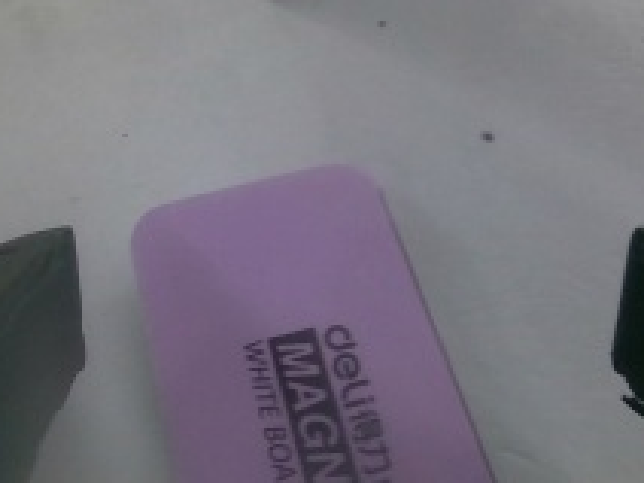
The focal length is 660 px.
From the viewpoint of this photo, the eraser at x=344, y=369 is 116 millimetres away.
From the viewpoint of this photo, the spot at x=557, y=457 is 142 millimetres away.
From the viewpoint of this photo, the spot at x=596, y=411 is 147 millimetres away.
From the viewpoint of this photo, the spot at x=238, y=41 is 186 millimetres away.
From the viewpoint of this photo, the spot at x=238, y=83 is 179 millimetres away.
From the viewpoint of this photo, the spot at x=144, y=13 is 189 millimetres away.
